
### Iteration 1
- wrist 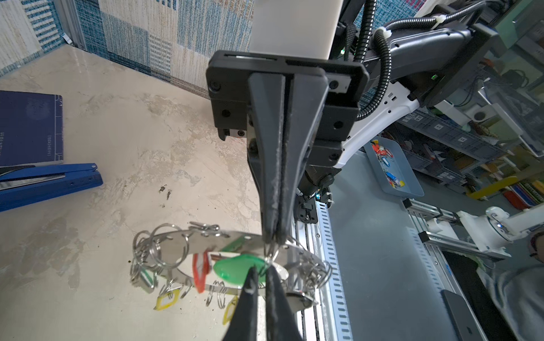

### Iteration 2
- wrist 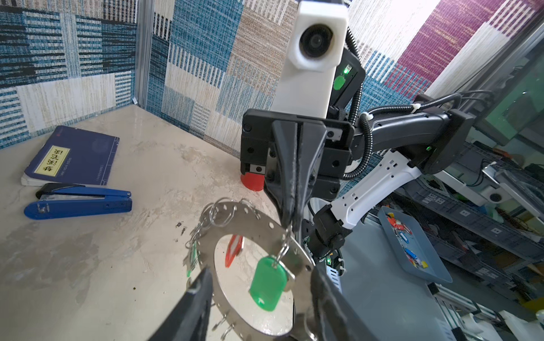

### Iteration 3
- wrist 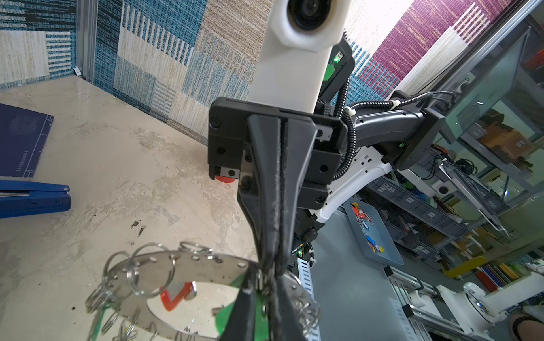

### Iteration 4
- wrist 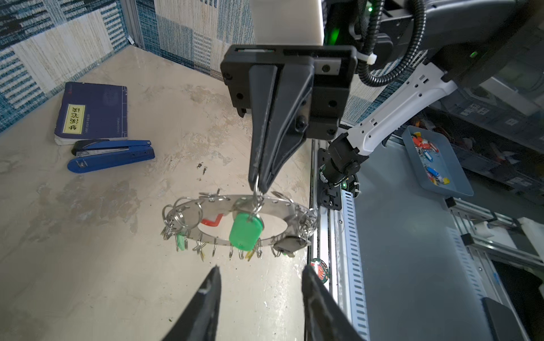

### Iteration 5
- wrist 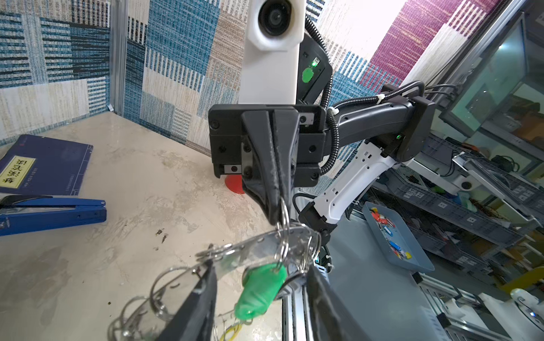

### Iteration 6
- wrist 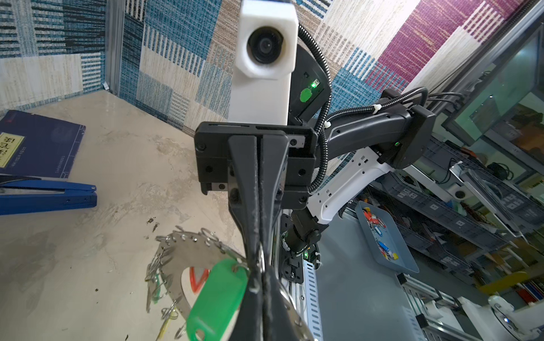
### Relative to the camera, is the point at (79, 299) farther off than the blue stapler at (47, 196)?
No.

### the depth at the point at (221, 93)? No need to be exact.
27 in.

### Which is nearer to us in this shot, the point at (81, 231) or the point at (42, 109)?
The point at (81, 231).

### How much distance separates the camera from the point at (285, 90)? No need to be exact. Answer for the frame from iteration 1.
4 in.

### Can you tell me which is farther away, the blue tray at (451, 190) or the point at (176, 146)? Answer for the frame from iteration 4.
The blue tray at (451, 190).

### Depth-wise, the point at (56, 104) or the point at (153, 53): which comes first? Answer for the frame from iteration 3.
The point at (56, 104).

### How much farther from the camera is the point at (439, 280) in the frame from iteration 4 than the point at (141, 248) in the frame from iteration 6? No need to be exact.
5 in.

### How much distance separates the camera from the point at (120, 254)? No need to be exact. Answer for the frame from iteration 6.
14 in.

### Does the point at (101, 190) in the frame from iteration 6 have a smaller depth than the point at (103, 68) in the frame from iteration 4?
Yes.

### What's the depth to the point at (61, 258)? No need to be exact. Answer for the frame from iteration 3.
12 in.

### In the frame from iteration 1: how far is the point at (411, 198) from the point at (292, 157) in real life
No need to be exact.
35 in.

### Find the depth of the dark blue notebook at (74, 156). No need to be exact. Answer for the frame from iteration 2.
18 in.

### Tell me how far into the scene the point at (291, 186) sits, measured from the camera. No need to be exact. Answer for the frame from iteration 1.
3 in.

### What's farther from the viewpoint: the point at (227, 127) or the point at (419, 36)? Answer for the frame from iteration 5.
The point at (419, 36).

